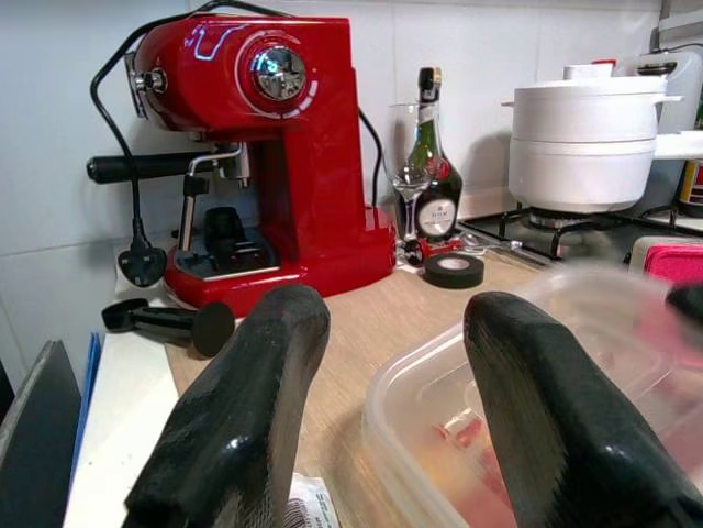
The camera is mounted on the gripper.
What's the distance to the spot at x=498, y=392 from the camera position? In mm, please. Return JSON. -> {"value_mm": 86}
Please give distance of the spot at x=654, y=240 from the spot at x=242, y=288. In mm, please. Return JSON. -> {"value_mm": 369}
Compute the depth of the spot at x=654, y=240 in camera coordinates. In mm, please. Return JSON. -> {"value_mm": 344}
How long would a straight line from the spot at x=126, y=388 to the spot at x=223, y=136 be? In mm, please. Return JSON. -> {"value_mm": 248}
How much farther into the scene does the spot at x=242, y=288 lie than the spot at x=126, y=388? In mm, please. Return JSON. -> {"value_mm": 102}
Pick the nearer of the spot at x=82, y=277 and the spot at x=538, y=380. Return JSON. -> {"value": "spot at x=538, y=380"}
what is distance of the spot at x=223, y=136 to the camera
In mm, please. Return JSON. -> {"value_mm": 442}
